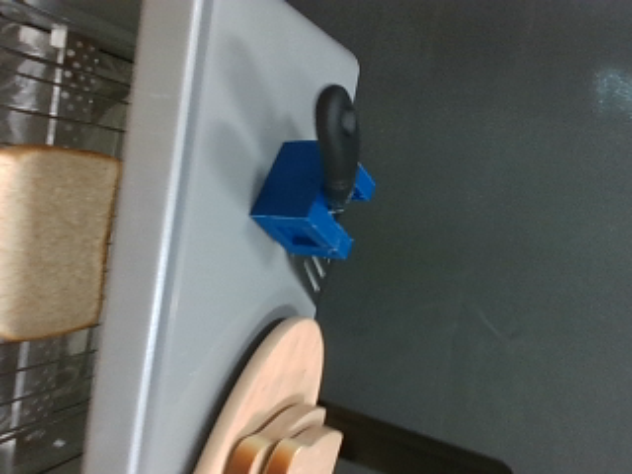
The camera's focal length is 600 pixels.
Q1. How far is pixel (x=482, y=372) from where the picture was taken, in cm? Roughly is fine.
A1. Roughly 54 centimetres.

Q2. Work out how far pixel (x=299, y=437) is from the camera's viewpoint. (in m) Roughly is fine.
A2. Roughly 0.34 metres.

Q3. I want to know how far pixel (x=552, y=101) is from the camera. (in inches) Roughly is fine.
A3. Roughly 20 inches.

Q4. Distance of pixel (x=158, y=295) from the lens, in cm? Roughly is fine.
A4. Roughly 27 centimetres.

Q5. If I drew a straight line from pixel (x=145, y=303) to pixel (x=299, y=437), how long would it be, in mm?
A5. Roughly 128 millimetres.

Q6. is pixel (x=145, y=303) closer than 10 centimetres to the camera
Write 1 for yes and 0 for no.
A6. 0

